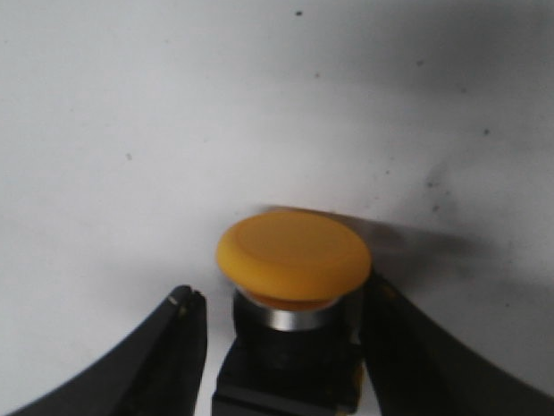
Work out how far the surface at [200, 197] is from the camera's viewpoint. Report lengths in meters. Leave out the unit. 0.134
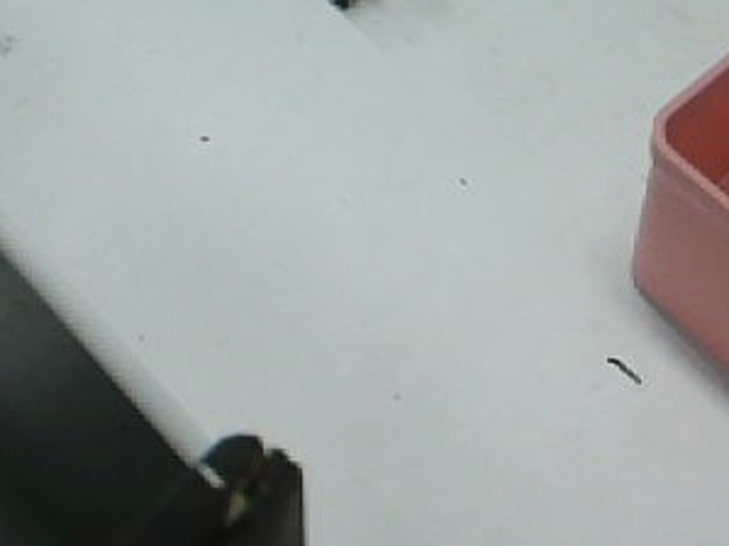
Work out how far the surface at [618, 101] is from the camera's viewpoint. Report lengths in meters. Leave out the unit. 0.508
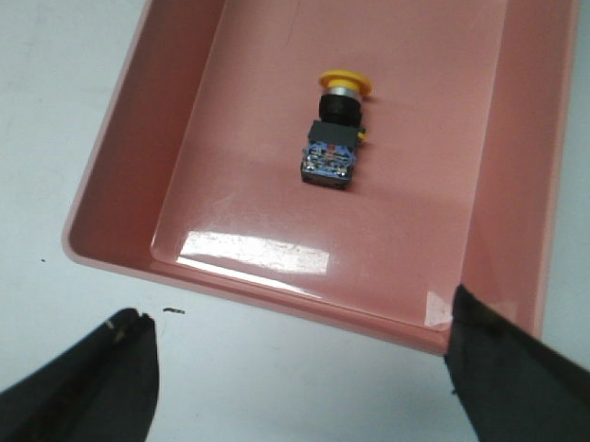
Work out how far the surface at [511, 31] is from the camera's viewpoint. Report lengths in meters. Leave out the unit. 0.339
